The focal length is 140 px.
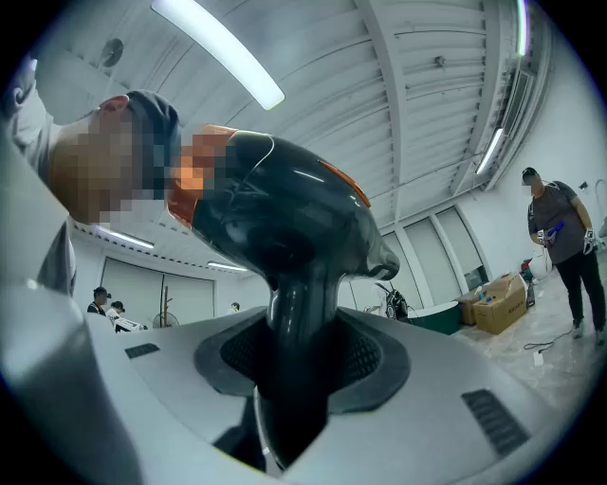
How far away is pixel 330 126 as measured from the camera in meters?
1.58

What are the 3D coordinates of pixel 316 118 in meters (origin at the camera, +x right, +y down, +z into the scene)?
(0.149, -1.487, 1.439)

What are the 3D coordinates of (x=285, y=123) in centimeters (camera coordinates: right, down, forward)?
(-22.6, -139.1, 142.1)

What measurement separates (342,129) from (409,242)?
2.69m

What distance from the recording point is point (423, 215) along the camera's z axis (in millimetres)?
2707

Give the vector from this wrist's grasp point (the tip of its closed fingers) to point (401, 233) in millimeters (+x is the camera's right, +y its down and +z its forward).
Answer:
(2245, -213, 2817)

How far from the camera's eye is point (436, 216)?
8.606 feet

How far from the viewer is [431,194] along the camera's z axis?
2642 millimetres

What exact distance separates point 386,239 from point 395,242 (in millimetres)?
238

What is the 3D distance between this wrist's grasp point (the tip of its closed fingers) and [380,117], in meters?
2.46

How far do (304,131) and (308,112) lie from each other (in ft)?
0.89

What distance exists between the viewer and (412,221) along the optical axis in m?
2.82

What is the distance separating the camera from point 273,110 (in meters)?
1.23

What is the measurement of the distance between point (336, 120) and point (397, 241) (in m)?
2.77

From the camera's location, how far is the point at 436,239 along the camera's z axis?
256.4 cm

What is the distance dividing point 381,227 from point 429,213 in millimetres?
1186

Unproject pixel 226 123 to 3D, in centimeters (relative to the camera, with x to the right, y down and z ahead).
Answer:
(-87.1, -131.1, 122.4)

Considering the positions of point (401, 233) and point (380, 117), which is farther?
point (401, 233)

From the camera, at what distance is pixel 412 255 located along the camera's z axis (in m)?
2.76

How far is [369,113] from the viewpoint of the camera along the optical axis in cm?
142.1

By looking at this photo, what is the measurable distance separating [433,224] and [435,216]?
0.729 feet
